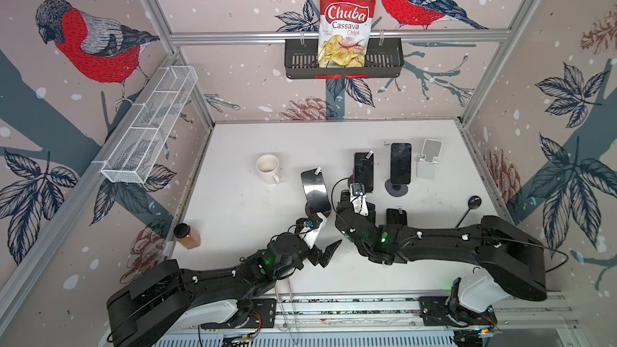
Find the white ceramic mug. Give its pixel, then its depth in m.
(267, 165), 1.002 m
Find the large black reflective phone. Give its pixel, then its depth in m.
(313, 183), 0.876 m
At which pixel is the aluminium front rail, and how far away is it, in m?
(401, 314), 0.758 m
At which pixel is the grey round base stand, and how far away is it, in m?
(397, 190), 1.001 m
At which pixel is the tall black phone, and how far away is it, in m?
(400, 167), 0.943 m
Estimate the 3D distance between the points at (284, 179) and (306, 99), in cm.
37.5
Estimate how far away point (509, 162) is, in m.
0.978
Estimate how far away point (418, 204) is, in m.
0.964
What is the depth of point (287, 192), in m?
1.030
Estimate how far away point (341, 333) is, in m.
0.717
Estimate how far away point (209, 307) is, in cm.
55.6
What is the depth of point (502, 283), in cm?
45.1
